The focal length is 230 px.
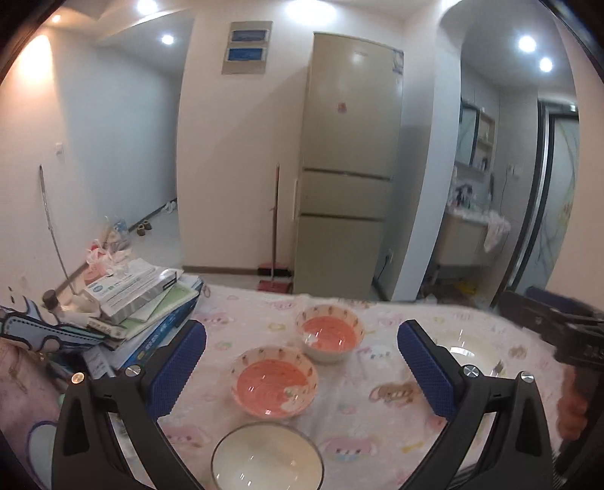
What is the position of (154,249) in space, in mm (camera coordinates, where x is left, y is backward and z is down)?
(1624, -2202, -51)

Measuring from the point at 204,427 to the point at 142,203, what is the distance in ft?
11.241

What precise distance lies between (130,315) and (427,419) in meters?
0.542

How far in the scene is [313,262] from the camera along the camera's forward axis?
54.28 inches

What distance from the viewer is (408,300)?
1.704m

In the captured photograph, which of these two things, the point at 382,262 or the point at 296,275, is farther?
the point at 382,262

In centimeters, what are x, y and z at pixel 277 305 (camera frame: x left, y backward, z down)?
(5.5, -50.8, 11.5)

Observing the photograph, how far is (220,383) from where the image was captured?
0.307 meters

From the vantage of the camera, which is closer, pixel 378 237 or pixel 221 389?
pixel 221 389

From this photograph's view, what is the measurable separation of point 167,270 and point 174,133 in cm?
394.8

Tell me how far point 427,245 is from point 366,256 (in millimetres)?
515

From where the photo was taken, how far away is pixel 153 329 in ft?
1.112

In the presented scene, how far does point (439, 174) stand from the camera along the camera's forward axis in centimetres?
125.5

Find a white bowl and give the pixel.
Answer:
(267, 457)

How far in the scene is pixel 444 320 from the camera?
1.630ft

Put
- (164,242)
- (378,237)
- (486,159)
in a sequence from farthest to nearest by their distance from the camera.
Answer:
(164,242)
(486,159)
(378,237)

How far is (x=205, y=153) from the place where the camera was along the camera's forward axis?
4.833ft

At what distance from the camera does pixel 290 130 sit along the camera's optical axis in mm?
1453
